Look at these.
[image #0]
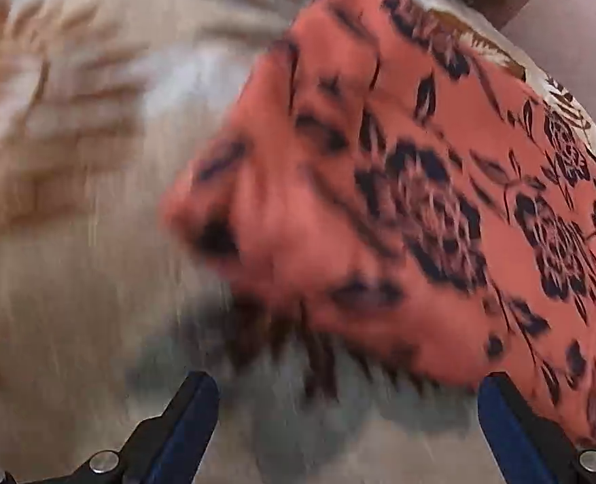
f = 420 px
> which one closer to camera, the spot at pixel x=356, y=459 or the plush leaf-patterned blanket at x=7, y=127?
plush leaf-patterned blanket at x=7, y=127
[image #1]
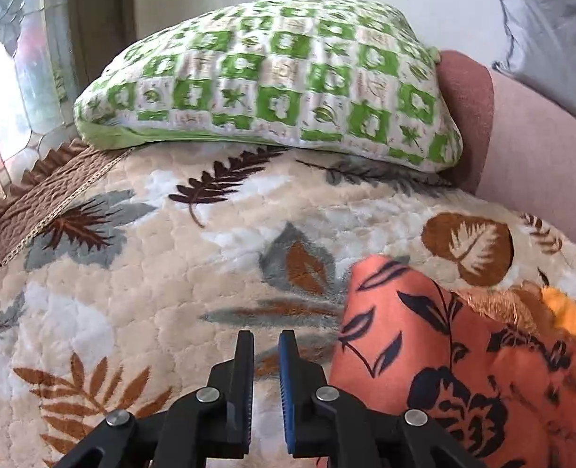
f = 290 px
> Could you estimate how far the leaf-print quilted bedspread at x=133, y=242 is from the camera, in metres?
0.222
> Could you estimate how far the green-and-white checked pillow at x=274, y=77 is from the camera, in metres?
0.274
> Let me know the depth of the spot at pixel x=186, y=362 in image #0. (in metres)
0.126
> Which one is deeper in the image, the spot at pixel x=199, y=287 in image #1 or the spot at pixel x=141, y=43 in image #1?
spot at pixel x=141, y=43 in image #1
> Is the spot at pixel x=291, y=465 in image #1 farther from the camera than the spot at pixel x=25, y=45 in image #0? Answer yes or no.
no
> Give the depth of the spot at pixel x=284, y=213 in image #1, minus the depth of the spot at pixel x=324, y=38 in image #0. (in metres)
0.097
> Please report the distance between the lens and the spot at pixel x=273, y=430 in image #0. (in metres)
0.129
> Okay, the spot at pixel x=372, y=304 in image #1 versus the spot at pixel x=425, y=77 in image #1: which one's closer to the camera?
spot at pixel x=372, y=304 in image #1
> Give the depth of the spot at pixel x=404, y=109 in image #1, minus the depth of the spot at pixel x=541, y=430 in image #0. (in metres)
0.195
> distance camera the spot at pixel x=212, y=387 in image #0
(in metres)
0.103
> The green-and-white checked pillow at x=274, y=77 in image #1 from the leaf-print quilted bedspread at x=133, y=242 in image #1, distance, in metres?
0.215
